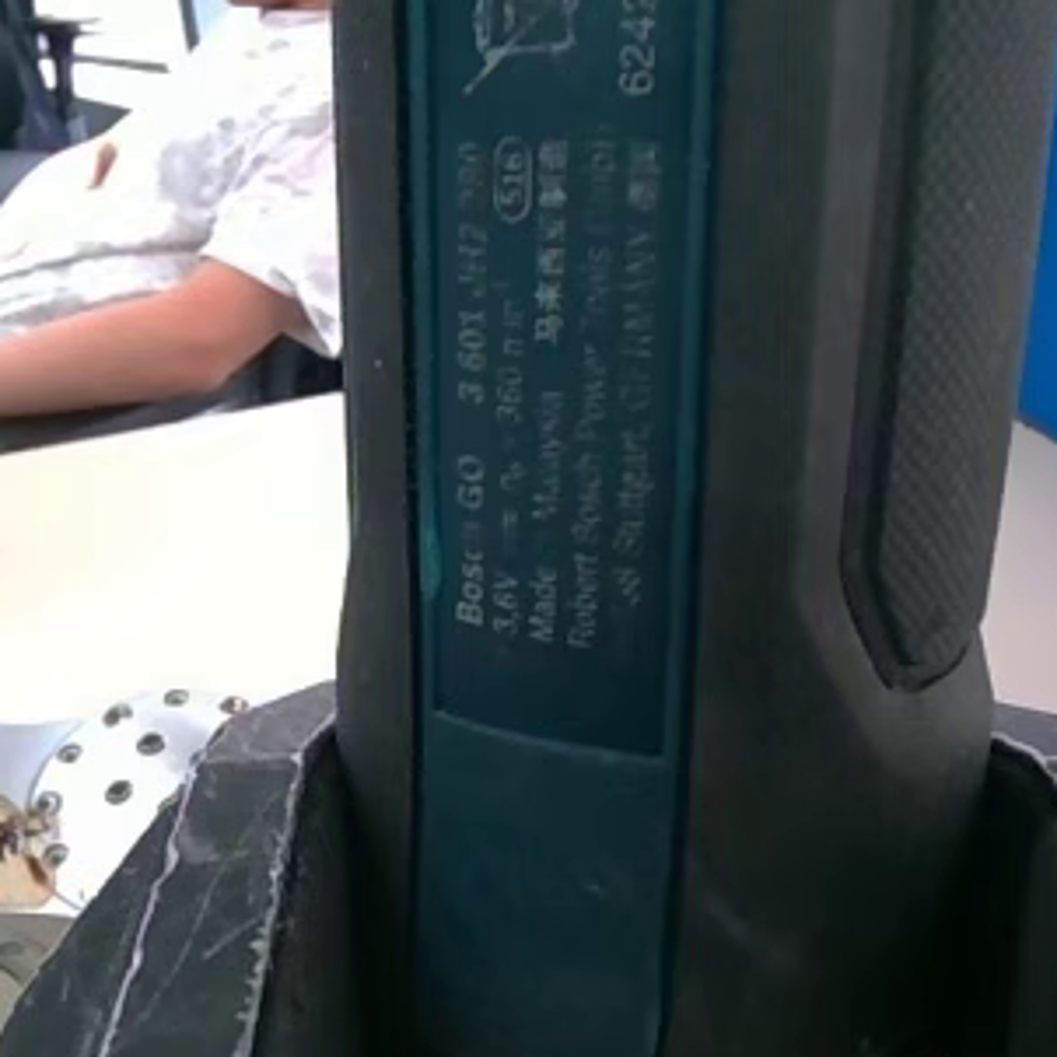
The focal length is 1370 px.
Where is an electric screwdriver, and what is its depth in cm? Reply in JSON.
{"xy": [694, 211], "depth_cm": 5.8}
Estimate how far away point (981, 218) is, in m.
0.061
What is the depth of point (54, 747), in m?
0.262
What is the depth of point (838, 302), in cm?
5.9
